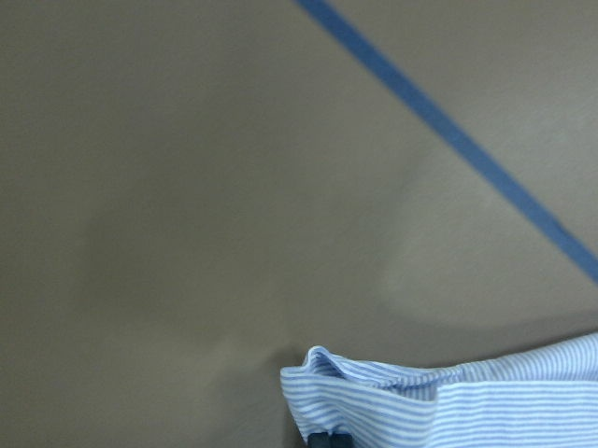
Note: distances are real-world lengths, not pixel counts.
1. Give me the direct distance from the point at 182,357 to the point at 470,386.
12.0 centimeters or so.
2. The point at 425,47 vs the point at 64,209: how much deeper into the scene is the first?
2.6 centimeters more distance.
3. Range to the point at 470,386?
It's 18.1 centimeters away.
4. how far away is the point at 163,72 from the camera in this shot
It's 17.8 centimeters away.
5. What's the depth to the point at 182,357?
Around 17.6 centimeters.
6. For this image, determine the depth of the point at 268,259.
Maybe 18.3 centimeters.
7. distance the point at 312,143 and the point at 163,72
approx 6.8 centimeters
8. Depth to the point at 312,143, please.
18.8 centimeters from the camera.
